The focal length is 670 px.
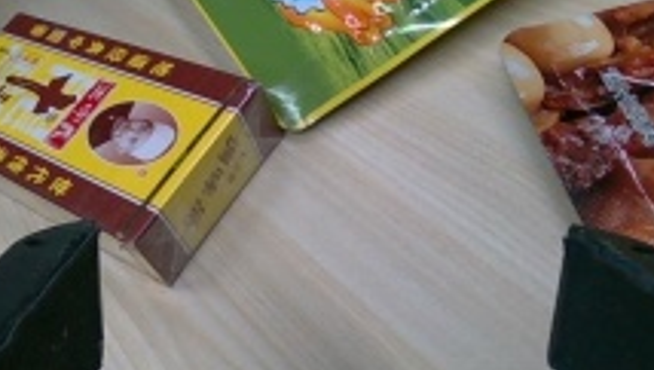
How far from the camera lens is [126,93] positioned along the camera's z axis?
19.7cm

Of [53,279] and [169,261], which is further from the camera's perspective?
[169,261]

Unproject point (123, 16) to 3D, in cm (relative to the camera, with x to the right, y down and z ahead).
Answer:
(-8.3, -6.8, 26.5)

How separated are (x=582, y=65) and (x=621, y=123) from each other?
2.2 cm

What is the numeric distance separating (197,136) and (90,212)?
3.5cm

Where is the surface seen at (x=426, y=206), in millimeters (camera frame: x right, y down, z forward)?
(26, 6, 179)

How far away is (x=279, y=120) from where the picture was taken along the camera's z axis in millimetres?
199

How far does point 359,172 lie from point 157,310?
0.069 metres

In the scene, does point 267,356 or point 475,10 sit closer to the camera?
point 267,356

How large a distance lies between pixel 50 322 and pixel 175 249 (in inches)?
4.01

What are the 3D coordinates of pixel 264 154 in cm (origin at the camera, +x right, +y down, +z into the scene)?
(-1.9, -0.9, 19.7)

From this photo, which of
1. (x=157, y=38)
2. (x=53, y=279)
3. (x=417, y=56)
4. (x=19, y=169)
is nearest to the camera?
(x=53, y=279)

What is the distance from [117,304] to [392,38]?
4.37 inches

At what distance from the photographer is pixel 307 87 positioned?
0.197 meters

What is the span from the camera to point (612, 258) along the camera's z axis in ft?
0.295

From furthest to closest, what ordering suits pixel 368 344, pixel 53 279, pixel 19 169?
pixel 19 169 > pixel 368 344 > pixel 53 279

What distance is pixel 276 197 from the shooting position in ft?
0.631

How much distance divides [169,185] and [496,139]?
89 millimetres

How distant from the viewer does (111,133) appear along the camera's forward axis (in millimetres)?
188

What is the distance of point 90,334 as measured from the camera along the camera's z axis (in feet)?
0.289

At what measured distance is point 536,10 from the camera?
21.0 centimetres

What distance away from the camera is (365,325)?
16.3cm

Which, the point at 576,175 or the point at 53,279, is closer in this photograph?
the point at 53,279
